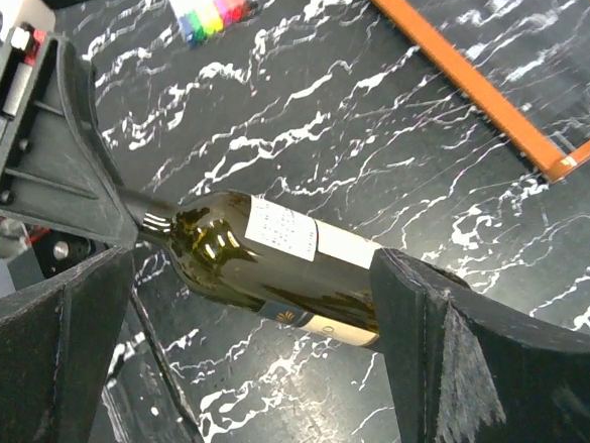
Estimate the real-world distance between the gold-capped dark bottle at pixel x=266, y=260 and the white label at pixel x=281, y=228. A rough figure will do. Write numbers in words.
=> one inch
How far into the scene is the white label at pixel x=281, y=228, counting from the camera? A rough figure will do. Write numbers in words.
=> eleven inches
